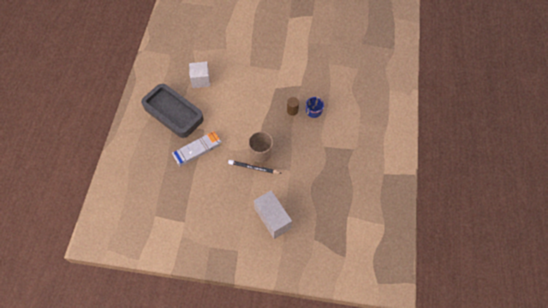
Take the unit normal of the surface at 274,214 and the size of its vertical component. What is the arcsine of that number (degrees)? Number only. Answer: 90
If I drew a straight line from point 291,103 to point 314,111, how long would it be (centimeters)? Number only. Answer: 4
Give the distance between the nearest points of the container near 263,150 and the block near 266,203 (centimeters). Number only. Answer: 7
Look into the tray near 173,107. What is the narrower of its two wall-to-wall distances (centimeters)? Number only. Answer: 4
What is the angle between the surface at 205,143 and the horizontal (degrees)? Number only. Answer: 1
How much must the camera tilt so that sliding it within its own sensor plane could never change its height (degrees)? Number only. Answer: 27
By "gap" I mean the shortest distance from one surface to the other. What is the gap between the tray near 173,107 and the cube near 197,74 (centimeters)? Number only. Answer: 3
